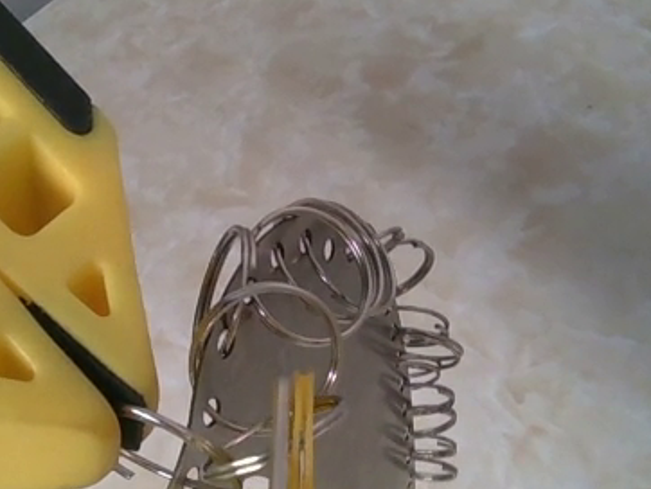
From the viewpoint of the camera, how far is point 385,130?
1.541 ft

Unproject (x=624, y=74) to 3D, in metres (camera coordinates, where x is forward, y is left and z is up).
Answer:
(0.448, -0.183, 0.104)

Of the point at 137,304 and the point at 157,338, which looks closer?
the point at 137,304

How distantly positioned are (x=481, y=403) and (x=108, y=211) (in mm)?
298

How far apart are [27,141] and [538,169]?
1.236 feet

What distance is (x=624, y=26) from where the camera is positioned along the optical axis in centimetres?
47.1

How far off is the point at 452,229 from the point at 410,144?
2.85 inches

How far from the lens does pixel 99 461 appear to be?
7.8cm

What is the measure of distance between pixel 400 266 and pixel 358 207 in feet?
0.17

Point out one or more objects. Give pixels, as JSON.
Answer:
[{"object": "keyring", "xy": [247, 364]}, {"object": "keys", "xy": [299, 452]}]

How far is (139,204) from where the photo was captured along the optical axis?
1.592 ft

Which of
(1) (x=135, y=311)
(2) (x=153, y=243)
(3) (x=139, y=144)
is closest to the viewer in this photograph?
(1) (x=135, y=311)

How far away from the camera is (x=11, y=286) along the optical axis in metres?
0.07

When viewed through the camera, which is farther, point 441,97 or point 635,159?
point 441,97

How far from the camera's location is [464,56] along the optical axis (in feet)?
1.61

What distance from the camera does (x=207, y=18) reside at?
587 millimetres

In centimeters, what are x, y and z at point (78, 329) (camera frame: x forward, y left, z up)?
(7.6, 2.7, -0.9)

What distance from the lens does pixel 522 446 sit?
336 mm
